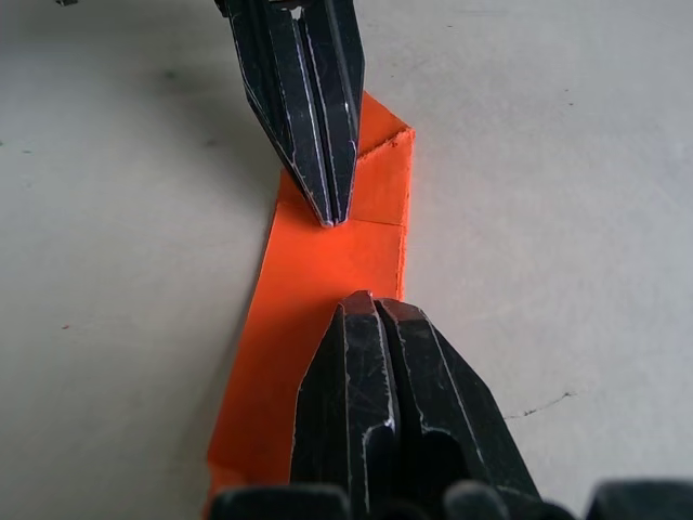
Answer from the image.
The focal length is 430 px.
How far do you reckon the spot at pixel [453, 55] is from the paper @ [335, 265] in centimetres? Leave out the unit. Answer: 10.0
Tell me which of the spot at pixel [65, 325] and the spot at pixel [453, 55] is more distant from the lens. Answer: spot at pixel [453, 55]
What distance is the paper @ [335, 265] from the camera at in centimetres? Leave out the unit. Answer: 11.1
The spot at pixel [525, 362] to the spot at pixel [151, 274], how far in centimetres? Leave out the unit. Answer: 9.6
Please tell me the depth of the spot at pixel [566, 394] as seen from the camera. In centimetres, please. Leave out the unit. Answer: 10.0
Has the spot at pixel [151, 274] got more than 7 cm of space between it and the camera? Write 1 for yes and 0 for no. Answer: 1
